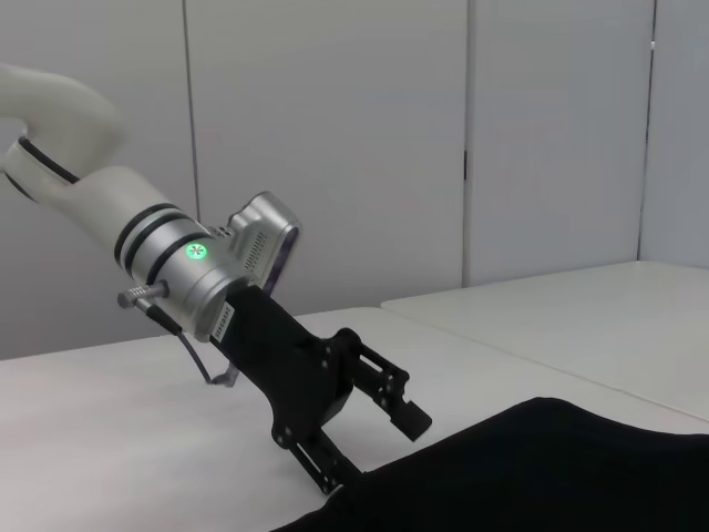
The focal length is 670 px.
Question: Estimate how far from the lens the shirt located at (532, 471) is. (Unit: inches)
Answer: 17.8 in

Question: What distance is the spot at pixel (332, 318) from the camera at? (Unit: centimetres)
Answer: 88.7 cm

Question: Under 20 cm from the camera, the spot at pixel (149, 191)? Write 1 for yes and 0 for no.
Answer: 0

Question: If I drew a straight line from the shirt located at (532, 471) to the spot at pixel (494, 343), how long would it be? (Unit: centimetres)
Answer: 31.7 cm

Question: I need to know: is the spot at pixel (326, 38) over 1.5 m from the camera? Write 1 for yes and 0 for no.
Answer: 0

